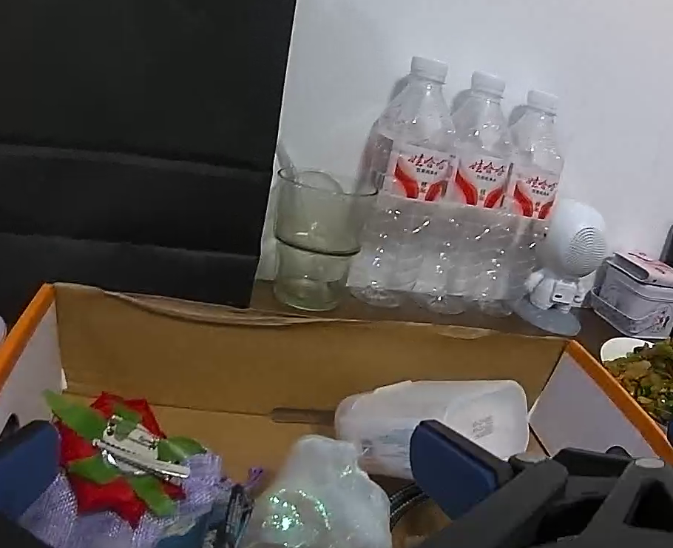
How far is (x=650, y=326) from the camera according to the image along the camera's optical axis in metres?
0.58

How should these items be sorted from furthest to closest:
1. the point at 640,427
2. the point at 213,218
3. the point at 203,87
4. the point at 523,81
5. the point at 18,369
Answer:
the point at 523,81 → the point at 213,218 → the point at 203,87 → the point at 640,427 → the point at 18,369

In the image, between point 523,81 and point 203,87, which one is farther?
point 523,81

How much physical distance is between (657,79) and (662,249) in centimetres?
22.3

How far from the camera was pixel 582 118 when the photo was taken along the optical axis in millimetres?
541

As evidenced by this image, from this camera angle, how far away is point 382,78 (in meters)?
0.47

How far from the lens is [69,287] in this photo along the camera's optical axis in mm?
262

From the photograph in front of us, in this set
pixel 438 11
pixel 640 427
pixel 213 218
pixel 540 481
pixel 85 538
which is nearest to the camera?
pixel 540 481

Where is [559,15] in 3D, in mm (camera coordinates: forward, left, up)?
(487, -237, 258)

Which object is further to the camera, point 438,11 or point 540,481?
point 438,11

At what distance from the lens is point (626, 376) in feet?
1.34

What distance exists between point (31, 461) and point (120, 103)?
273 millimetres

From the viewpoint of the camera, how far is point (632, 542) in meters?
0.07

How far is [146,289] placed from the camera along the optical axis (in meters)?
0.37

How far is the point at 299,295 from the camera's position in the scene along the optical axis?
46.7cm

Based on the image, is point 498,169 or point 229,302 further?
point 498,169

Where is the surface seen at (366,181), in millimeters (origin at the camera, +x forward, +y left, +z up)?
(490, -28, 82)

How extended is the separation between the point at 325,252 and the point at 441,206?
11.4 centimetres

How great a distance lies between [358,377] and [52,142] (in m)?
0.24

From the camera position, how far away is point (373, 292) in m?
0.51

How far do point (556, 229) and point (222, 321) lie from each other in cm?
37.9

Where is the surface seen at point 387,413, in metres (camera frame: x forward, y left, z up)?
(0.251, -0.025, -0.064)

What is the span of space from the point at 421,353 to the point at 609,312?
0.40 metres
